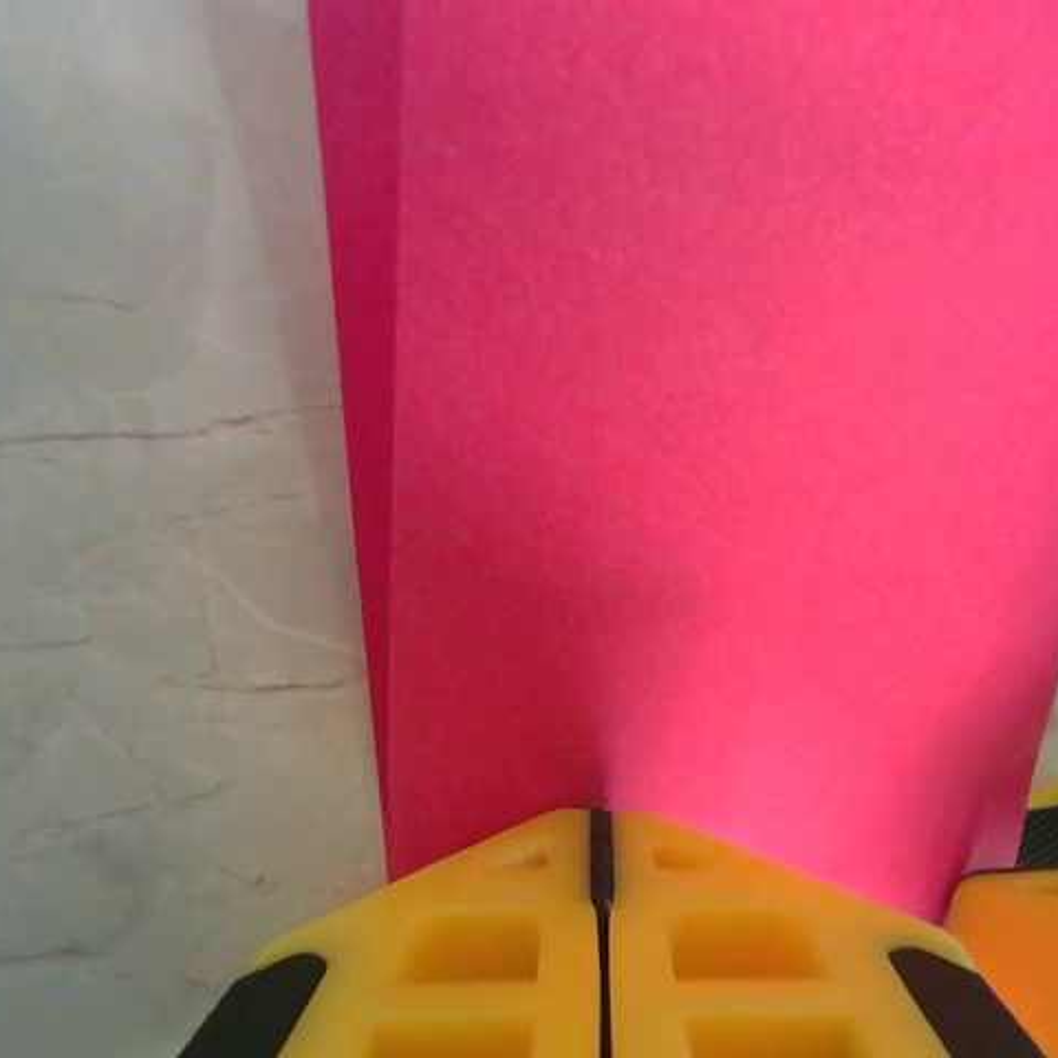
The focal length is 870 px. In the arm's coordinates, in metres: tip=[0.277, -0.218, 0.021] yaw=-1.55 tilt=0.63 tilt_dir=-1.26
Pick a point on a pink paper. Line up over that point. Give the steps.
Pink paper: pixel (781, 292)
Where the gripper would land: (598, 855)
Offset right in the image ≈ 0.022 m
Offset up in the image ≈ 0.059 m
Image right, in the arm's axes = (cos(yaw), sin(yaw)) = (cos(-1.55), sin(-1.55)) = (0.021, -1.000)
Image up, in the arm's axes = (-sin(yaw), cos(yaw)) = (1.000, 0.021)
Move = offset right × image right + offset up × image up = 0.022 × (0.021, -1.000) + 0.059 × (1.000, 0.021) = (0.059, -0.021) m
Goal = tip + move = (0.277, -0.218) + (0.059, -0.021) = (0.336, -0.239) m
Length of the move = √(0.059² + (-0.021)²) = 0.063 m
Lined up to begin with (within 0.02 m)? 0.063 ≥ 0.02, so no
